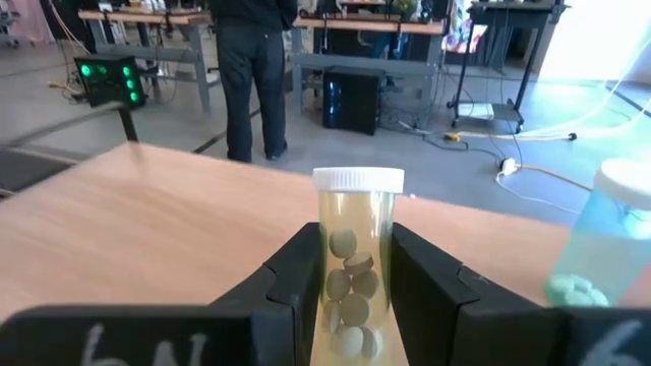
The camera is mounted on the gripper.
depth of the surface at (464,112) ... 10 ft.
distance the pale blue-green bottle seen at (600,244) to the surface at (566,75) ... 17 ft.
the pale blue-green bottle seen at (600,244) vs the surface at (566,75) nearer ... The pale blue-green bottle seen at (600,244).
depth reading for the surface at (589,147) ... 9 ft.
